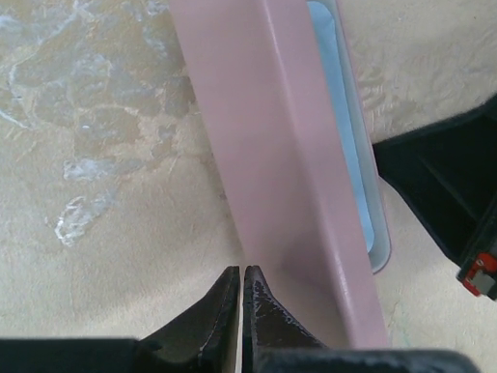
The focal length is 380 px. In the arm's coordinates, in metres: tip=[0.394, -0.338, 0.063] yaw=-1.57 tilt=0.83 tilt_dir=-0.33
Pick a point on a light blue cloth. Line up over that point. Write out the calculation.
Light blue cloth: pixel (323, 21)
Going straight down, the gripper lands at: (217, 256)
Offset right in the picture ~ 0.050 m
Offset up in the picture ~ 0.115 m
Picture right, in the arm's axes = (cos(yaw), sin(yaw)) = (cos(-1.57), sin(-1.57)) = (0.001, -1.000)
Picture up, in the arm's axes = (-sin(yaw), cos(yaw)) = (1.000, 0.001)
Move = offset right * picture right + offset up * picture up = 0.050 * (0.001, -1.000) + 0.115 * (1.000, 0.001) = (0.115, -0.050) m
Target = tip + move = (0.394, -0.338) + (0.115, -0.050) = (0.509, -0.388) m
Distance to move = sqrt(0.115**2 + (-0.050)**2) = 0.125 m
Lined up already (within 0.02 m)? 0.125 >= 0.02, so no
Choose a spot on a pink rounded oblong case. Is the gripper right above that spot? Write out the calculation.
Pink rounded oblong case: pixel (244, 26)
Going straight down, the gripper lands at: (217, 256)
Offset right in the picture ~ -0.010 m (measured in the arm's xy plane; from this camera angle, the point appears right of the landing spot)
Offset up in the picture ~ 0.080 m
Picture right, in the arm's axes = (cos(yaw), sin(yaw)) = (cos(-1.57), sin(-1.57)) = (0.001, -1.000)
Picture up, in the arm's axes = (-sin(yaw), cos(yaw)) = (1.000, 0.001)
Move = offset right * picture right + offset up * picture up = -0.010 * (0.001, -1.000) + 0.080 * (1.000, 0.001) = (0.080, 0.010) m
Target = tip + move = (0.394, -0.338) + (0.080, 0.010) = (0.474, -0.328) m
Distance to move = sqrt(0.080**2 + 0.010**2) = 0.081 m
Lined up (within 0.02 m)? 0.081 >= 0.02, so no
